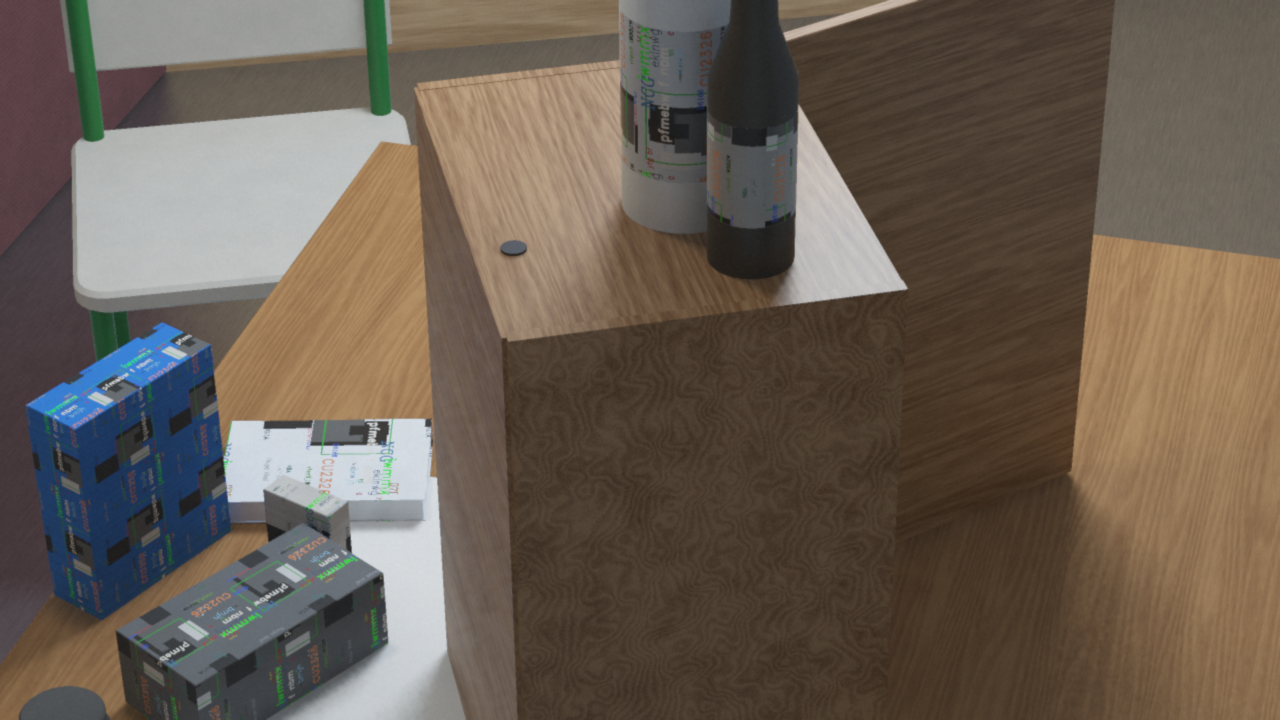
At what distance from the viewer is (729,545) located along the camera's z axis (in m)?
1.98

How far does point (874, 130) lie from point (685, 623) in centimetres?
49.7

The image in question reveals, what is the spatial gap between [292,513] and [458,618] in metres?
0.24

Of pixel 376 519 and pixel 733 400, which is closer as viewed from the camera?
pixel 733 400

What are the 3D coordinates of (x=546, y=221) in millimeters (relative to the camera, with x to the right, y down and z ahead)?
(-65, -96, 1977)

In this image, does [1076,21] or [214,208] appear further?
[214,208]

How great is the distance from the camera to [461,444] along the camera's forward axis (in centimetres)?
214.5

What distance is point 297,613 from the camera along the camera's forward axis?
2364 millimetres

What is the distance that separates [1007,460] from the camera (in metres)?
2.59

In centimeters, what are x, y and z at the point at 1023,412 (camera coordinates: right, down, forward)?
(34.7, 4.7, 257.3)

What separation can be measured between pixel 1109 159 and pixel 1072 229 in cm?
216.4

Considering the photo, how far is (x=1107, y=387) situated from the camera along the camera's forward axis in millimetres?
2775

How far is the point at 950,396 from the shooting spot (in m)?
2.51

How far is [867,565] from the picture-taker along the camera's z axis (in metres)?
2.02

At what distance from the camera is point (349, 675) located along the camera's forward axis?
241.7 cm

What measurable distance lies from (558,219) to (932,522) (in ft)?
2.36

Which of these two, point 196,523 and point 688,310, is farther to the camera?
point 196,523
